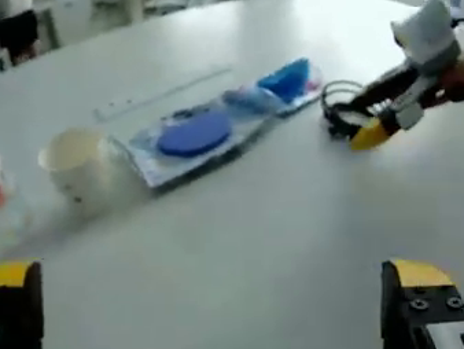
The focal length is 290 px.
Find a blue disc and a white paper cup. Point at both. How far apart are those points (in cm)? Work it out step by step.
Blue disc: at (199, 135), depth ≈ 38.2 cm
White paper cup: at (74, 160), depth ≈ 27.0 cm
Gap across the image ≈ 12.5 cm
Depth gap = 38.2 - 27.0 = 11.2 cm
Total distance = √(gap across the image² + depth gap²) = √(12.5² + 11.2²) = 16.8 cm
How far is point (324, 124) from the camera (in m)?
0.403
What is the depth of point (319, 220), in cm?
27.1
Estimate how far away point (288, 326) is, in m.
0.190
